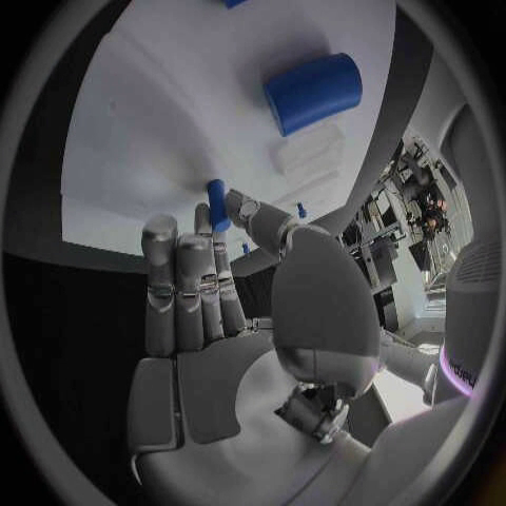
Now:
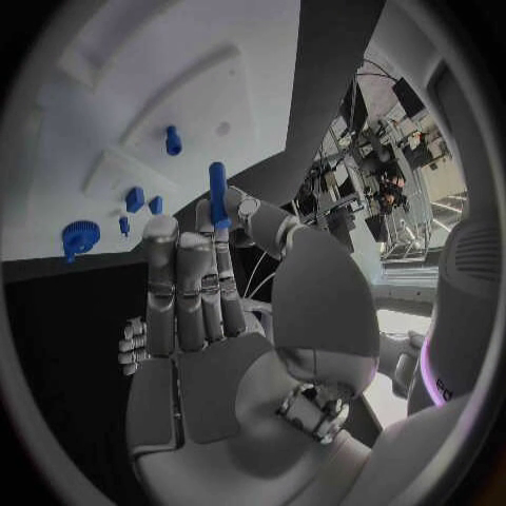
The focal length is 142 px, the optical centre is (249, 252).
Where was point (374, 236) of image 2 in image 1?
[418, 265]
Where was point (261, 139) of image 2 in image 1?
[333, 201]
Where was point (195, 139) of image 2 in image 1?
[304, 204]
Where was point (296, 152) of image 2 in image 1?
[351, 203]
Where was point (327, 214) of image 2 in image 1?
[370, 244]
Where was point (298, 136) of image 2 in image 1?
[354, 195]
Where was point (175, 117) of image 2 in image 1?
[302, 196]
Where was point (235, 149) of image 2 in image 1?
[319, 207]
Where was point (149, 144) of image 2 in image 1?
[284, 206]
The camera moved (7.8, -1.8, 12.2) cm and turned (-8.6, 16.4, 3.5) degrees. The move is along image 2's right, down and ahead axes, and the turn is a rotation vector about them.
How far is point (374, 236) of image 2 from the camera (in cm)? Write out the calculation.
Same point in image 1: (418, 265)
Lens distortion: too large to triangulate
Estimated depth ≈ 204.7 cm
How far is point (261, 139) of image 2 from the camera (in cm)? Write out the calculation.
Same point in image 1: (333, 201)
Lens distortion: too large to triangulate
Estimated depth ≈ 16.8 cm
